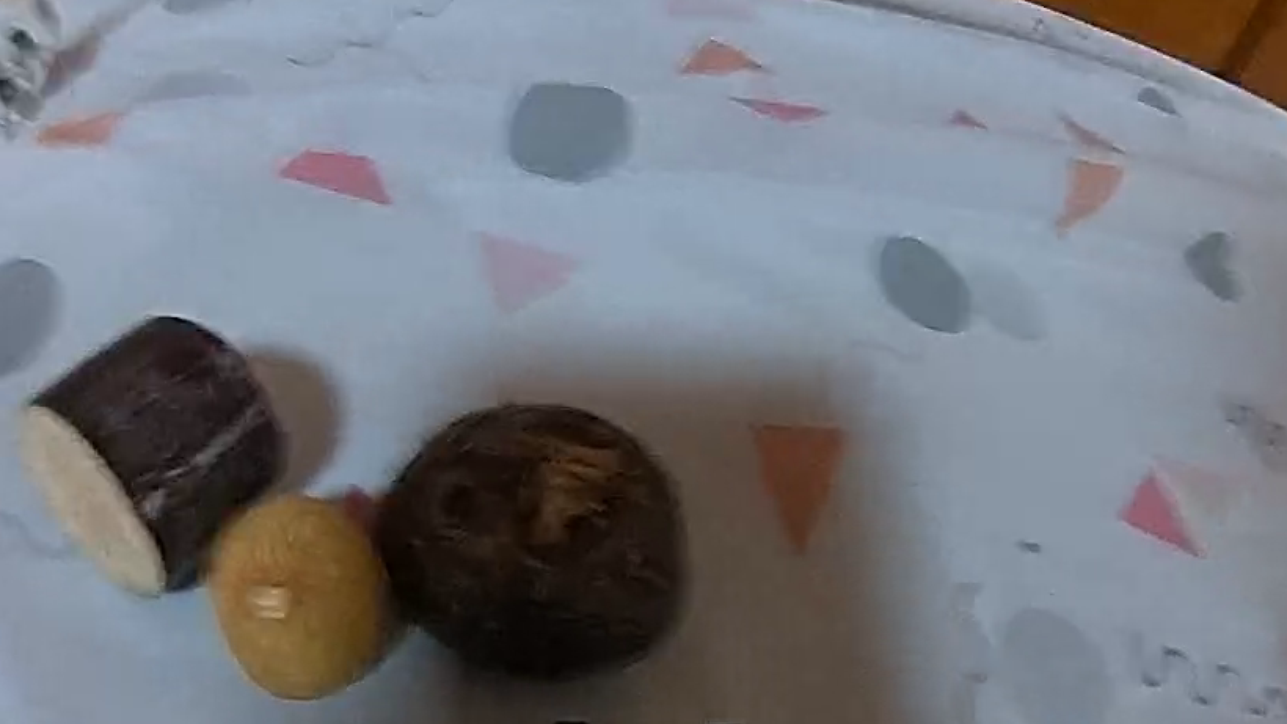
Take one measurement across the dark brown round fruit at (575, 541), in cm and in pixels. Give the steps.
Physical span ≈ 4.5 cm
Opposite edges: (379, 541), (681, 541)
Span in the image = 681 − 379 = 302 px
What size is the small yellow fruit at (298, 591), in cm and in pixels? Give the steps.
Physical span ≈ 2.8 cm
Opposite edges: (263, 503), (337, 689)
Span in the image = √((337 − 263)² + (689 − 503)²) = 200 px
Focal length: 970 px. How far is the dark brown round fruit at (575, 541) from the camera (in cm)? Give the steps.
Depth = focal length × physical span / span in the image = 970 × 4.5 / 302 = 14.5 cm
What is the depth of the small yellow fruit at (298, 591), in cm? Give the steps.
Depth = focal length × physical span / span in the image = 970 × 2.8 / 200 = 13.6 cm
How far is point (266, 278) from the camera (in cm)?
18.0
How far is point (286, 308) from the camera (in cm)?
17.9
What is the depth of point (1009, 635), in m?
0.184
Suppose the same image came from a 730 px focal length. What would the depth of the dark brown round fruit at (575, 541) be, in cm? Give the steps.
Depth = focal length × physical span / span in the image = 730 × 4.5 / 302 = 10.9 cm
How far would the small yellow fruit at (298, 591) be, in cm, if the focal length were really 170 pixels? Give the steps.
Depth = focal length × physical span / span in the image = 170 × 2.8 / 200 = 2.4 cm
